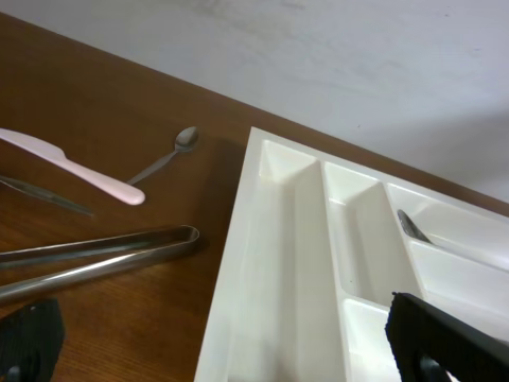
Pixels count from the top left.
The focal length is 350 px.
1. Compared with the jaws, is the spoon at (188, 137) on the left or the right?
Going by the photo, left.
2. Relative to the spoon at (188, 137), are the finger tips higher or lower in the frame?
The finger tips are lower in the frame.
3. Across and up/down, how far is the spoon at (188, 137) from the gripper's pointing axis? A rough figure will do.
Move the gripper 0.05 m to the left and 0.07 m down.
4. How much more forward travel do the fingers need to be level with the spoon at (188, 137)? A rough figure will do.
Roughly 0.38 m.
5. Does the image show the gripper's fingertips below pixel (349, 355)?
No.
